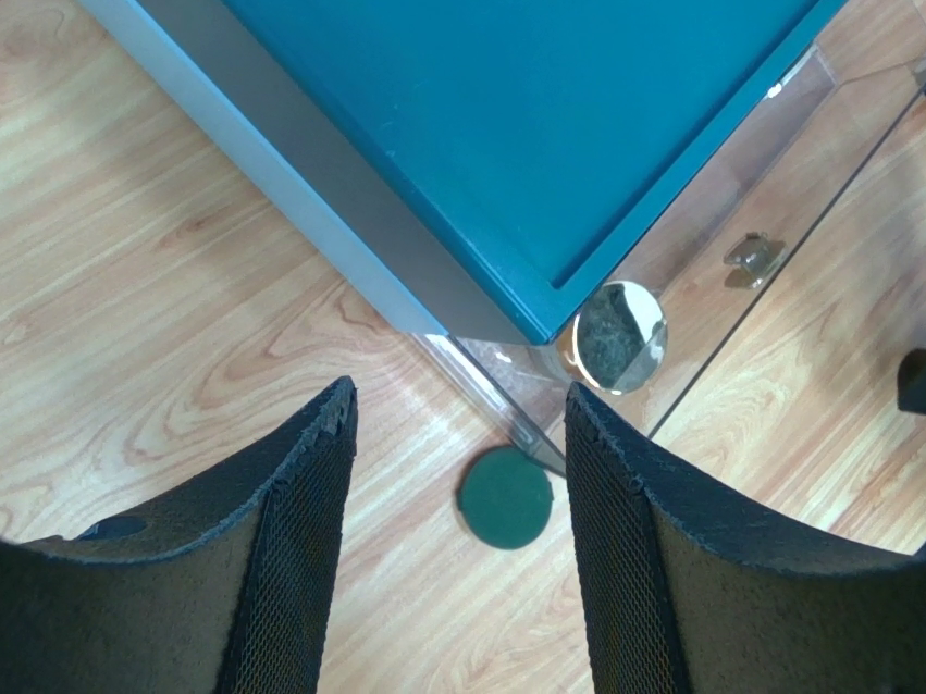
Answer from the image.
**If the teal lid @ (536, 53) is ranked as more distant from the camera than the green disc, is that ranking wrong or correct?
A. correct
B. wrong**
B. wrong

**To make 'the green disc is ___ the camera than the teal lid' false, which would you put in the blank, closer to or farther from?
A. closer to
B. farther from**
A. closer to

